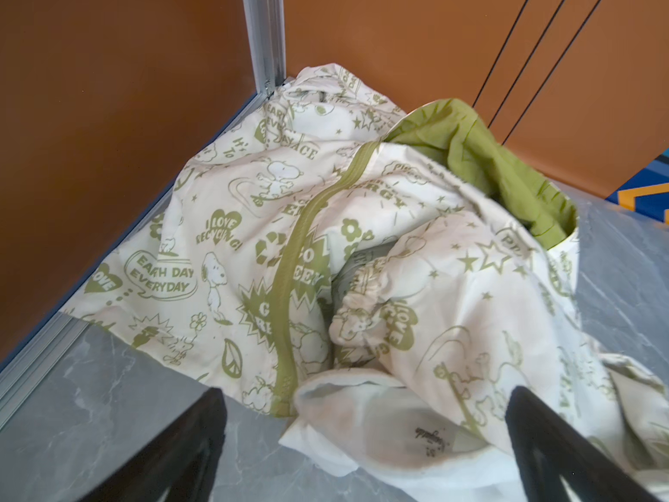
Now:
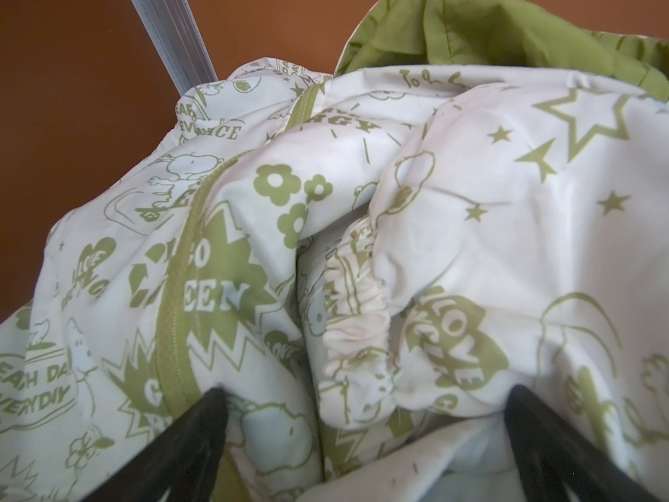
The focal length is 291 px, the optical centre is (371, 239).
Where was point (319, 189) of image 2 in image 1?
[368, 237]
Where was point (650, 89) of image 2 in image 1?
[547, 237]
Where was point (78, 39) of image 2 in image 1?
[202, 18]
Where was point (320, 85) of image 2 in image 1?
[376, 144]
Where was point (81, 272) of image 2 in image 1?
[215, 225]
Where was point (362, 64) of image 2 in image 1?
[406, 141]
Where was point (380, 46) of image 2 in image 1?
[421, 138]
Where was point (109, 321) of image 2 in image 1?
[243, 265]
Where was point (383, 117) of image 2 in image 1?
[410, 194]
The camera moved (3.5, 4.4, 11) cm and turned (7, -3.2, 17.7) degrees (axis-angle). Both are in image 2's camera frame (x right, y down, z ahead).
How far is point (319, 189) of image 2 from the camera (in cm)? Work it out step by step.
Same point in image 1: (368, 237)
Lens distortion: small
Corrected for the turn = (368, 237) rotated by (-7, 3.2, -17.7) degrees = (389, 271)
Shift in y = 271 − 189 = 82 px
Pixels from centre = 271 − 239 = 32 px
Depth = (focal length × move down − pixels from centre × move ahead) ÷ shift = (291 × 4.4 − 32 × 11) ÷ 82 = (1280.4 − 352) ÷ 82 = 928.4 ÷ 82 = 11.3 cm
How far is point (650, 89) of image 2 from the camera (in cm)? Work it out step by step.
Same point in image 1: (547, 237)
Lens distortion: small, but non-square pixels can throw off triangulation
Depth by eye ≈ 13.9 cm
